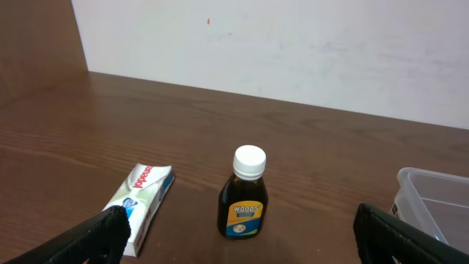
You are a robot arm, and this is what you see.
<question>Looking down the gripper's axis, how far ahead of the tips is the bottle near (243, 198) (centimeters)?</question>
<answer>About 10.9 centimeters.</answer>
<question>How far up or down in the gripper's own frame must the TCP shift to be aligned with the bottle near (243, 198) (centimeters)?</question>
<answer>Down by 8.7 centimeters.</answer>
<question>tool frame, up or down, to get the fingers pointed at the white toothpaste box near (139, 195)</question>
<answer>Down.</answer>
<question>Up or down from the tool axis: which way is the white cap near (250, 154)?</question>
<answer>Down.</answer>
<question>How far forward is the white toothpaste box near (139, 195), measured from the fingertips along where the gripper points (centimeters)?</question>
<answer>About 13.9 centimeters.</answer>
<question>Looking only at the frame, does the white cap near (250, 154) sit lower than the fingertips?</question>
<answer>Nope.</answer>
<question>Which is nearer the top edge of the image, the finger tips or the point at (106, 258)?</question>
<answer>The finger tips.</answer>
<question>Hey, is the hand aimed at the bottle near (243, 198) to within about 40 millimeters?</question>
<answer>Nope.</answer>
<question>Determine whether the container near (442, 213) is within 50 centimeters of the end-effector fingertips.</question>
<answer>Yep.</answer>
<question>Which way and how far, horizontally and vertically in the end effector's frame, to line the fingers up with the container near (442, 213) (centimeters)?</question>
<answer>Right by 22.2 centimeters, down by 11.7 centimeters.</answer>
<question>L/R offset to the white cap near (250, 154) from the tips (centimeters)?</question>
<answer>Right by 1.3 centimeters.</answer>
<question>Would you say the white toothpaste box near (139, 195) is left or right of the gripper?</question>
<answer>Left.</answer>
